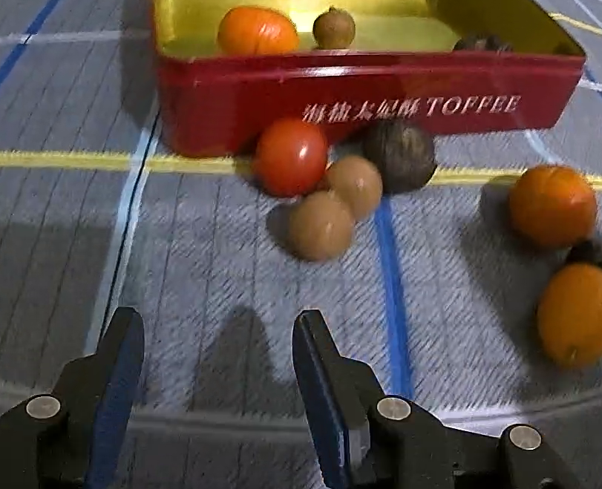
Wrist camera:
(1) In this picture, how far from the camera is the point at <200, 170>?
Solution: 19.2 cm
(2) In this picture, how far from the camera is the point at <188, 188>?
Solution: 18.5 cm
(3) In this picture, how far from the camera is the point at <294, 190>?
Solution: 17.7 cm
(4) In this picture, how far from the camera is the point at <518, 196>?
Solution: 18.3 cm
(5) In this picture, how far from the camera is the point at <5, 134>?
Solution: 18.9 cm
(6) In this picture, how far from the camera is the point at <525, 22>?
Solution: 25.3 cm
